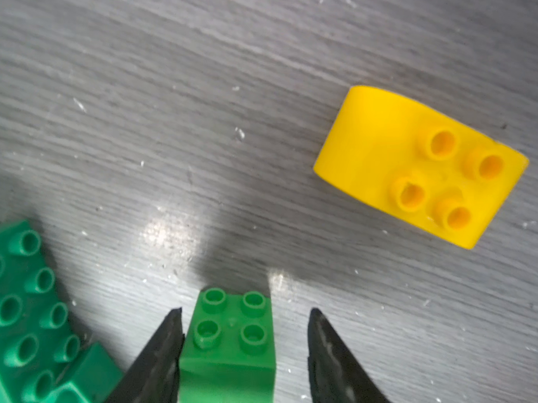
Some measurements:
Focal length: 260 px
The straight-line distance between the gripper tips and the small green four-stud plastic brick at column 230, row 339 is 11 mm.
